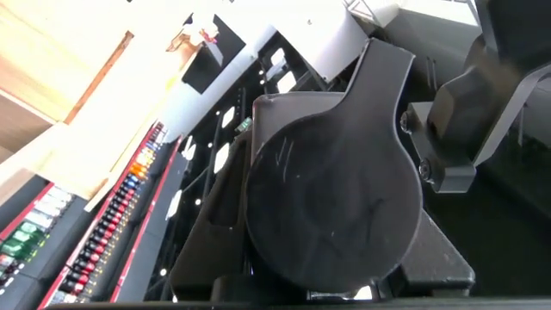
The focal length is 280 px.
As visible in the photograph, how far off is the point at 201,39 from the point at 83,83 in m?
1.005

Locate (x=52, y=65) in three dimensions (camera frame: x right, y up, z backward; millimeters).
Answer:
(-522, 207, -653)

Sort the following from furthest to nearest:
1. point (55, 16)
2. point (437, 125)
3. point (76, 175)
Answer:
1. point (76, 175)
2. point (55, 16)
3. point (437, 125)

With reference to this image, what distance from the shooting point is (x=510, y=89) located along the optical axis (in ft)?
0.679

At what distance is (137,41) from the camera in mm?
689

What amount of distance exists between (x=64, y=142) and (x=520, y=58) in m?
0.946

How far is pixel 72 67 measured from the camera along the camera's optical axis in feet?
2.165

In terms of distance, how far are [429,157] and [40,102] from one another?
0.844 m

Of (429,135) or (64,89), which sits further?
(64,89)

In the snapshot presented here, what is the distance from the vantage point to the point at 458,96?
22.2cm

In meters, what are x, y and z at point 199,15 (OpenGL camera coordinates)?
(-0.403, 0.735, -1.487)

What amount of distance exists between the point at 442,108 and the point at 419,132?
3.0cm

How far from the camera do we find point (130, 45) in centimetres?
67.0

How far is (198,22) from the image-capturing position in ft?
4.900

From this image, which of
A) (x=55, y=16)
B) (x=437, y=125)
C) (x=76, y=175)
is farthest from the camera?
(x=76, y=175)

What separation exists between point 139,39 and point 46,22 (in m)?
0.184

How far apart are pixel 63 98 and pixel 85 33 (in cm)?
18.0

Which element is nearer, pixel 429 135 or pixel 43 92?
pixel 429 135

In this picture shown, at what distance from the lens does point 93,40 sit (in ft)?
2.087

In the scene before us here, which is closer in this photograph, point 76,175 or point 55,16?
point 55,16

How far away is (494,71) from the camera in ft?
0.708

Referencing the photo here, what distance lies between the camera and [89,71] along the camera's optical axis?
0.669 m

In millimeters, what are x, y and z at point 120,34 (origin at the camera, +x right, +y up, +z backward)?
(-353, 274, -636)
